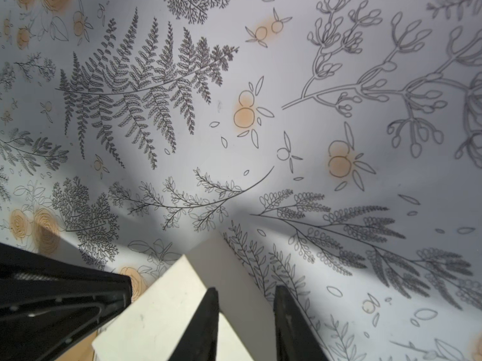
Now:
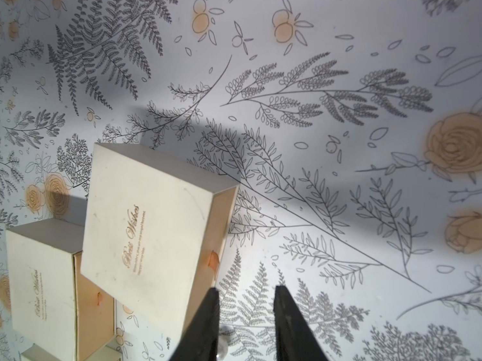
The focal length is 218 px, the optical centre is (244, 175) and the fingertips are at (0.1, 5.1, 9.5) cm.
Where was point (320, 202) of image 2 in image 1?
[344, 357]
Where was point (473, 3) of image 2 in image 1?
out of view
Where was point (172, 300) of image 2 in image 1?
out of view
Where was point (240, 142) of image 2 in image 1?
[266, 260]
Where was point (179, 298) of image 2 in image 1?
out of view
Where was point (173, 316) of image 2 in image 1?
out of view
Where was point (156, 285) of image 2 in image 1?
out of view
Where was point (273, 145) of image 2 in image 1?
[303, 279]
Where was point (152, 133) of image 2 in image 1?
[166, 211]
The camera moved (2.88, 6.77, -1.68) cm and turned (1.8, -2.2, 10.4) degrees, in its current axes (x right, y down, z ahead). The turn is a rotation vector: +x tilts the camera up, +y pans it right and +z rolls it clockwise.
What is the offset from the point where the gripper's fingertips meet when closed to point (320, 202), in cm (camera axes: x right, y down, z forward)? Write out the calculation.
Match in image 1: (344, 357)
Lens distortion: small
Corrected for the turn = (344, 357) rotated by (-1.8, 2.2, -10.4) degrees = (391, 350)
Disparity in y = 350 - 202 = 148 px
Pixels from centre = 350 - 175 = 175 px
Depth = (focal length · move down - pixels from centre · move ahead) / disparity = (218 · 6.77 - 175 · (-1.68)) / 148 = (1475.86 - (-294)) / 148 = 1769.86 / 148 = 12.0 cm
Right of the camera = (x - centre x) · depth / focal length = (320 - 244) · 12.0 / 218 = 4.2 cm
Down from the camera = (y - centre y) · depth / focal length = (202 - 175) · 12.0 / 218 = 1.5 cm
Offset = (right, down, depth) - fingertips = (4.2, 1.5, 12.0) - (0.1, 5.1, 9.5) = (4.1, -3.6, 2.5) cm
If I closed now, would that point be between the fingertips? no
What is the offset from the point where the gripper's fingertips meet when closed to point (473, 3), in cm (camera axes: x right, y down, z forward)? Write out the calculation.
Match in image 1: out of view, so can't triangulate
Depth by eye ≈ 9.6 cm
Right of the camera ≈ 10.1 cm
Down from the camera ≈ -7.1 cm
Offset = (right, down, depth) - fingertips = (10.1, -7.1, 9.6) - (0.1, 5.1, 9.5) = (10.0, -12.2, 0.1) cm
If I closed now, would that point be between the fingertips? no
